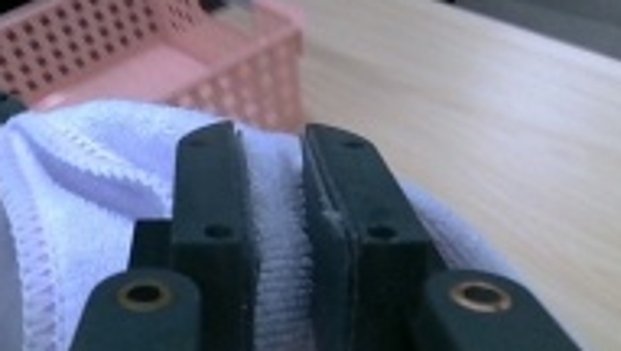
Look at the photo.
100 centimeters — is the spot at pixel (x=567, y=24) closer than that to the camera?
No.
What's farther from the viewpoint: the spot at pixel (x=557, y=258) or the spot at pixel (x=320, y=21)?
The spot at pixel (x=320, y=21).
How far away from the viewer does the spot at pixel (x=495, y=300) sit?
Approximately 7.5 centimeters.
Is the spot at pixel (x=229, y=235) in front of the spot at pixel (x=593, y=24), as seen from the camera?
Yes.
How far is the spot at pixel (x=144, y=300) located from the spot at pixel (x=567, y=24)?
Approximately 188.2 centimeters.
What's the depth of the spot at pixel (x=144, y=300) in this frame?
Approximately 6.8 centimeters.
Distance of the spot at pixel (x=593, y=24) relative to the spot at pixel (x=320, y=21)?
Approximately 135.2 centimeters.
